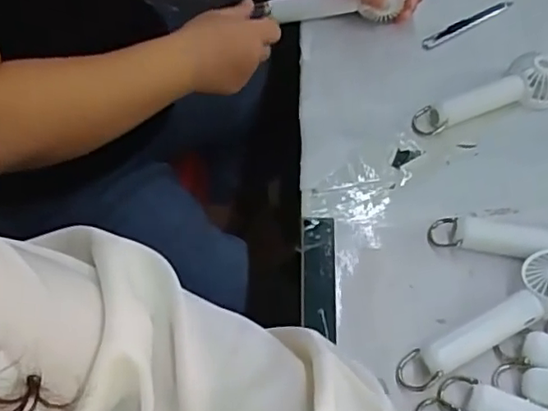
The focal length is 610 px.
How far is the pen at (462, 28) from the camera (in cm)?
66.1
